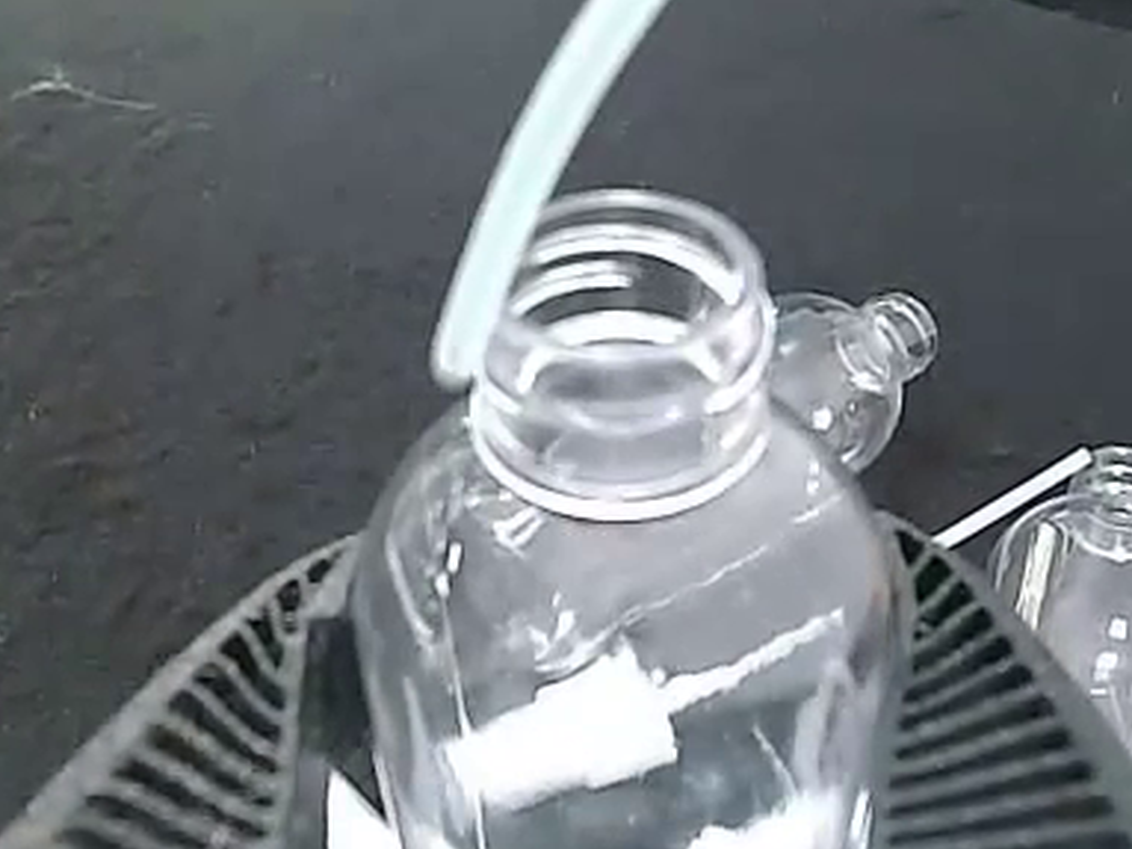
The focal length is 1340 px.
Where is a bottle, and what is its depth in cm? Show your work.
Pixel: (625, 587)
Edges: (362, 647), (894, 647)
Span in pixels = 894 − 362 = 532 px
Real span ≈ 4.5 cm
Depth = focal length × real span / span in pixels = 1340 × 4.5 / 532 = 11.3 cm
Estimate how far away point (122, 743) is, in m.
0.102
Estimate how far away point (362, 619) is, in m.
0.117
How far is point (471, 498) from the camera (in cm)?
11.2
